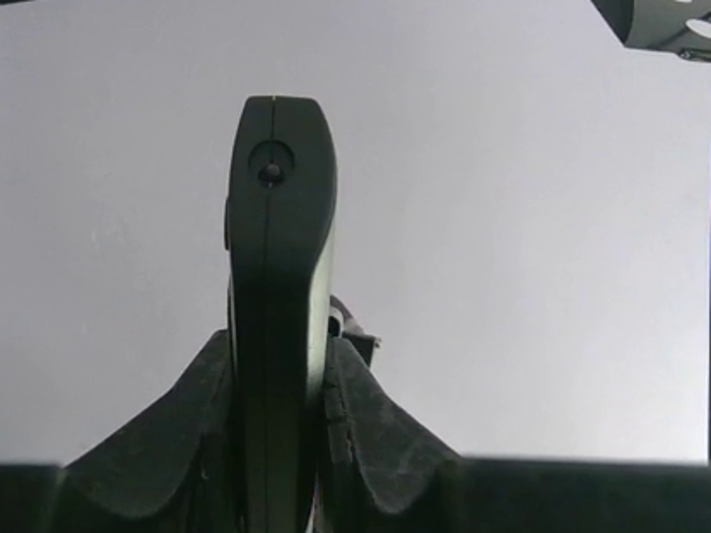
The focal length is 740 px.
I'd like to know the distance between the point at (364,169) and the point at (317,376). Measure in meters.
0.792 meters
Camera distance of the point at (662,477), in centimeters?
3.6 centimeters
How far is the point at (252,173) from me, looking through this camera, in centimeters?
9.4 centimeters
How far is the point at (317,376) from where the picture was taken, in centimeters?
10.3 centimeters
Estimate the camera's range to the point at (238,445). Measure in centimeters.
10.3 centimeters
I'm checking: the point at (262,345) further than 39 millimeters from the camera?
yes
